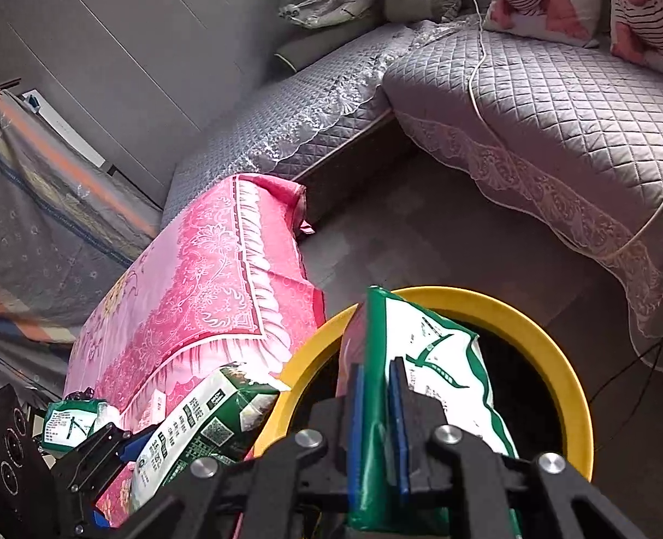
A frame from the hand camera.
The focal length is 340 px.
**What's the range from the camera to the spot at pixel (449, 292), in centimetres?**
25.2 cm

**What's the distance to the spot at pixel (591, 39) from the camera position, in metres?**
0.489 m

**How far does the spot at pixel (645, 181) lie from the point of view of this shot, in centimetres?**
28.5 cm

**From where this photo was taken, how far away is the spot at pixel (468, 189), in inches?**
39.0 in

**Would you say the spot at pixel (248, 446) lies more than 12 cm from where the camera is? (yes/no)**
yes

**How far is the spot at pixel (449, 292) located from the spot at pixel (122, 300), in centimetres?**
65.0 cm

